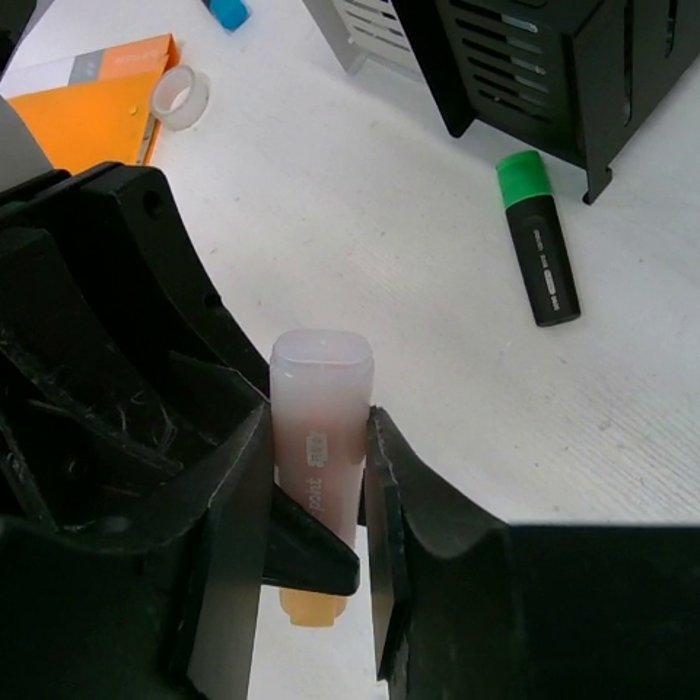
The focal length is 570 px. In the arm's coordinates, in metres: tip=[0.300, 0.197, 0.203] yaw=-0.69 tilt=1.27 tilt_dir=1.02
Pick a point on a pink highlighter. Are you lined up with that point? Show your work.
Pink highlighter: pixel (321, 368)
Spot straight below the gripper: (321, 422)
Offset right in the picture ≈ 0.011 m
Offset up in the picture ≈ 0.005 m
Picture right, in the arm's axes = (cos(yaw), sin(yaw)) = (cos(-0.69), sin(-0.69)) = (0.771, -0.637)
Picture up, in the arm's axes = (-sin(yaw), cos(yaw)) = (0.637, 0.771)
Move = offset right × picture right + offset up × picture up = 0.011 × (0.771, -0.637) + 0.005 × (0.637, 0.771) = (0.012, -0.003) m
Goal = tip + move = (0.300, 0.197) + (0.012, -0.003) = (0.312, 0.194) m
Distance to move = √(0.012² + (-0.003)²) = 0.012 m
Lined up (within 0.02 m)? 0.012 < 0.02, so yes
